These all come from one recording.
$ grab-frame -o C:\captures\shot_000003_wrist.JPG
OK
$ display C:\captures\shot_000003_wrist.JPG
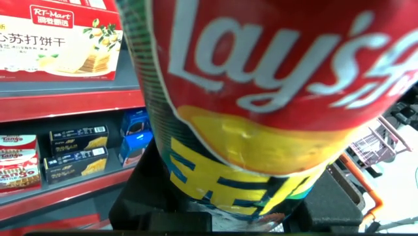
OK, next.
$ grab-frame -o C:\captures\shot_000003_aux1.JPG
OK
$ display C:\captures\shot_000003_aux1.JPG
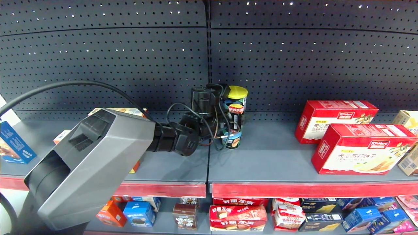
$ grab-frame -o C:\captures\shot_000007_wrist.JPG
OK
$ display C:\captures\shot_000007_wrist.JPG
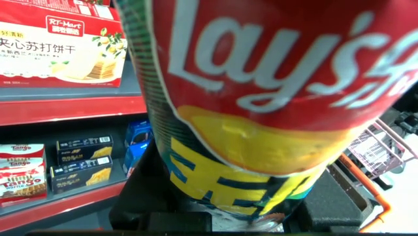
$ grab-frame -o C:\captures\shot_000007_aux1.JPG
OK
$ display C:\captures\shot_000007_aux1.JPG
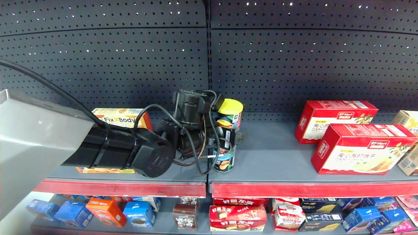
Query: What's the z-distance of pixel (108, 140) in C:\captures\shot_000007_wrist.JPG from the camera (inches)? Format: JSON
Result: {"estimate_in": 27.9}
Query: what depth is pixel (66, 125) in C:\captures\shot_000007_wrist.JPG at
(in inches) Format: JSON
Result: {"estimate_in": 26.5}
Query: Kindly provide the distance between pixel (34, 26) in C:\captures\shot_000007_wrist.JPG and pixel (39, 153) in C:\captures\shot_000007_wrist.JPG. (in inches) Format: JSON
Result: {"estimate_in": 15.2}
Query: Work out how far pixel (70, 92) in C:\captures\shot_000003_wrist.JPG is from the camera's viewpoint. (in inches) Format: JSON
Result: {"estimate_in": 15.0}
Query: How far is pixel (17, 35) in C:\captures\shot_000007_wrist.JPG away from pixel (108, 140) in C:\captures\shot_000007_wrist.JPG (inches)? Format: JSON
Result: {"estimate_in": 17.5}
